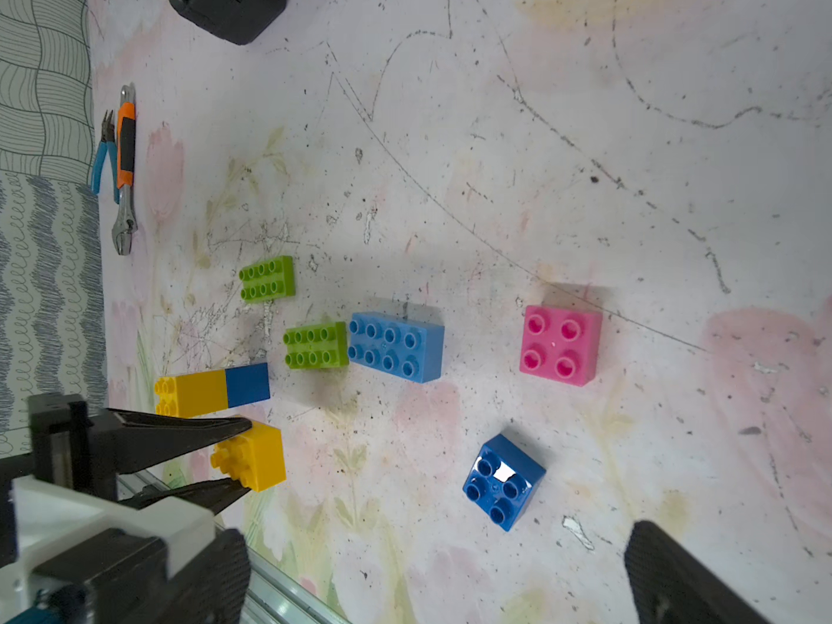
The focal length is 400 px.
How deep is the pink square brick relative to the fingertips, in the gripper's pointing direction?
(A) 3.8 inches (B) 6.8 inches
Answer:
A
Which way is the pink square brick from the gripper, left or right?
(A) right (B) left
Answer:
A
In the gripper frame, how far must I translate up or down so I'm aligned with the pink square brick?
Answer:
Up by 0.1 inches
